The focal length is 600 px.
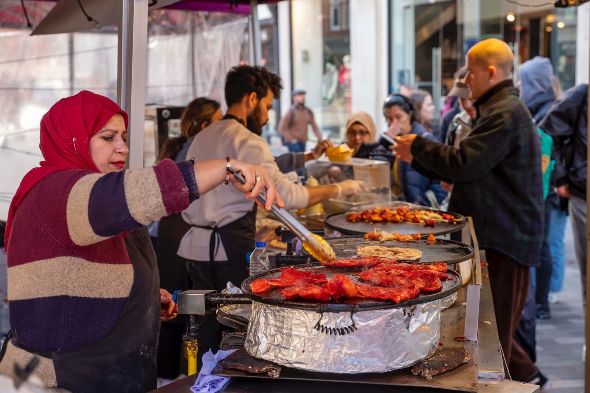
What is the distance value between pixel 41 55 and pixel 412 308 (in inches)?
171

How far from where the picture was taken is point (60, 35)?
200 inches

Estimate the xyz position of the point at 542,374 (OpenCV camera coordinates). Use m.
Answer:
(1.83, 1.31, 4.44)

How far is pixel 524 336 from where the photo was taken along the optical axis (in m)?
4.44

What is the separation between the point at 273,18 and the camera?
44.4 feet

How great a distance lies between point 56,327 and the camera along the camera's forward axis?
70.7 inches

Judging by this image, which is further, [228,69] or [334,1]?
[334,1]

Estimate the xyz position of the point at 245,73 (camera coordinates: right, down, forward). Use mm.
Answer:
(-302, -757, 3691)

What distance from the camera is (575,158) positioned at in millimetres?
5469

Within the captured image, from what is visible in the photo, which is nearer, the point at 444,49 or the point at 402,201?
the point at 402,201

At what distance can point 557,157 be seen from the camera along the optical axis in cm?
575

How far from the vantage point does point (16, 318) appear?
1.83 m

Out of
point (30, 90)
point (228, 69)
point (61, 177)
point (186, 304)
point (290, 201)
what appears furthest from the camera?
point (228, 69)

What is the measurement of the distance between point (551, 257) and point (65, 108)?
5.09 meters

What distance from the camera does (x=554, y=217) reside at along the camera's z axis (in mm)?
6375

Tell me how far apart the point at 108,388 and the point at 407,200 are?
13.0 feet

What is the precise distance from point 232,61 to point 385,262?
421 centimetres

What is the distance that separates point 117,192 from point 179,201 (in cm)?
15

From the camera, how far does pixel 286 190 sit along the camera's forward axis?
11.2 ft

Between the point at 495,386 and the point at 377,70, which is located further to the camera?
the point at 377,70

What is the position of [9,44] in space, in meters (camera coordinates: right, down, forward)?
(-2.26, -1.20, 4.76)

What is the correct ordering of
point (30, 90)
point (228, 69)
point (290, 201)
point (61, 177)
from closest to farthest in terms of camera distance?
1. point (61, 177)
2. point (290, 201)
3. point (30, 90)
4. point (228, 69)

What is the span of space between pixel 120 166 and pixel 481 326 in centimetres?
144
